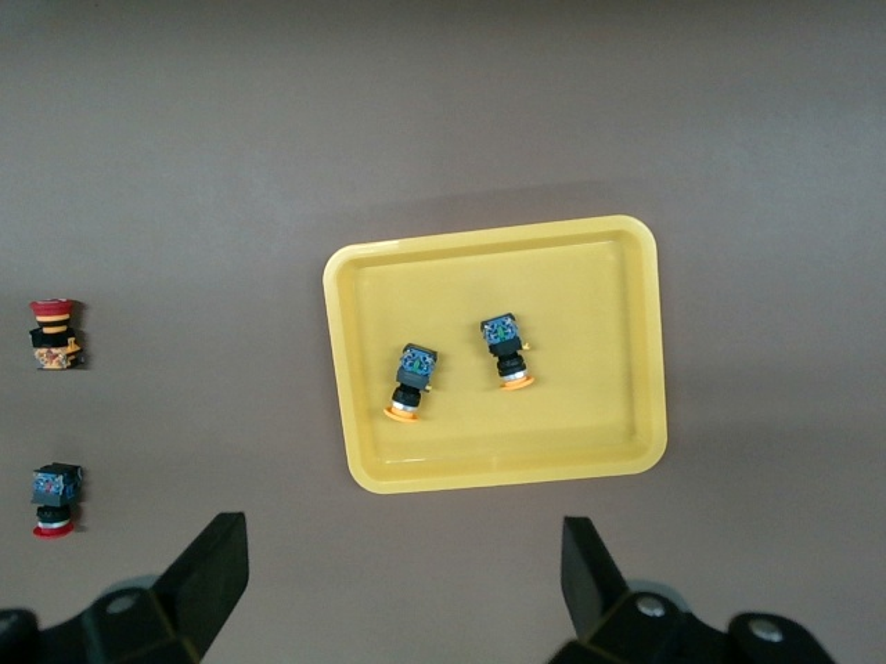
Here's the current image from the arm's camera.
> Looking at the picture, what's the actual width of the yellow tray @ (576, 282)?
33.0 cm
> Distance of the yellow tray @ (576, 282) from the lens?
55.7 cm
